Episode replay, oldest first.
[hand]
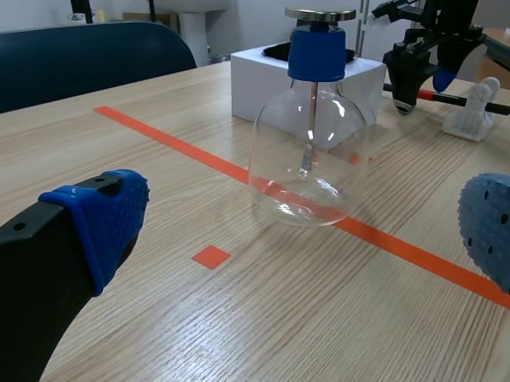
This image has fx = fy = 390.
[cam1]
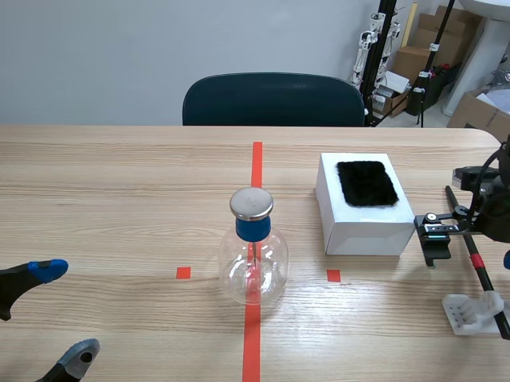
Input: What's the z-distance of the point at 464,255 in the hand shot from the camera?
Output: 11.0 inches
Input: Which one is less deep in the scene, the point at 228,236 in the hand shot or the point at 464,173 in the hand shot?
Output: the point at 228,236 in the hand shot
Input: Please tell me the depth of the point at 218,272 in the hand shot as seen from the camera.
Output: 10.2 inches
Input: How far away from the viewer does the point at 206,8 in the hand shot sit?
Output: 90.8 inches
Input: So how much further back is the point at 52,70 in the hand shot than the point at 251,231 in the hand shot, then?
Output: 10.9 inches
